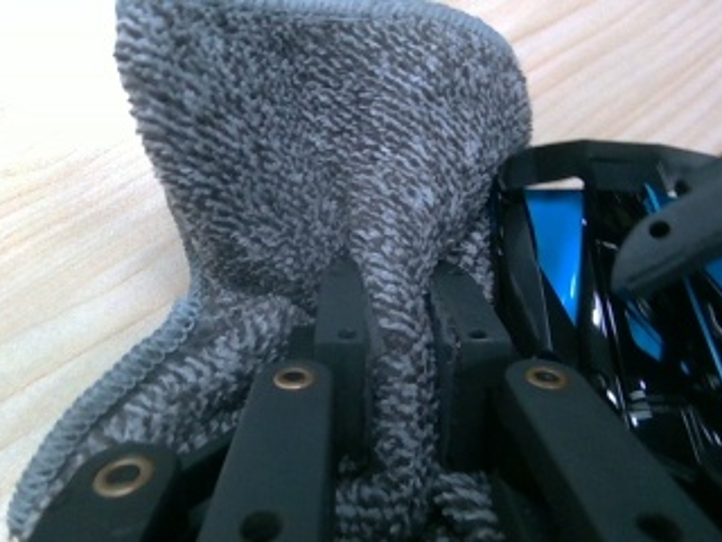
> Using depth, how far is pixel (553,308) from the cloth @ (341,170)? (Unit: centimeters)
roughly 5.2 cm
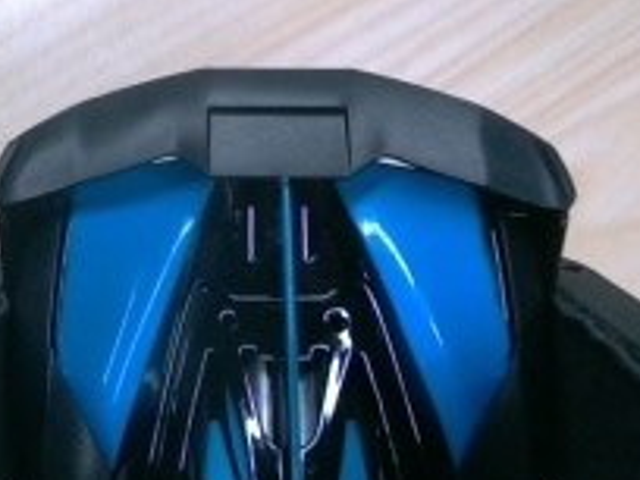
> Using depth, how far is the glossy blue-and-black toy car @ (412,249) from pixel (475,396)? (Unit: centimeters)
roughly 1.7 cm
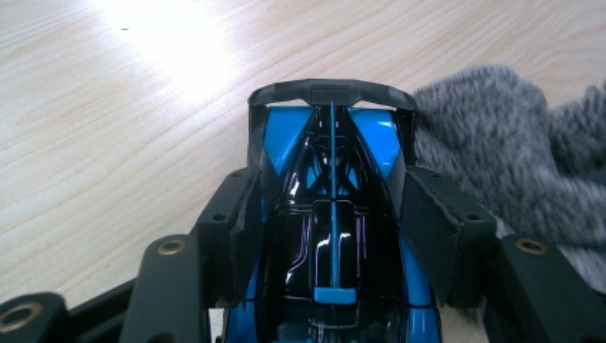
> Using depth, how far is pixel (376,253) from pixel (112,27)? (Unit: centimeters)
roughly 22.7 cm
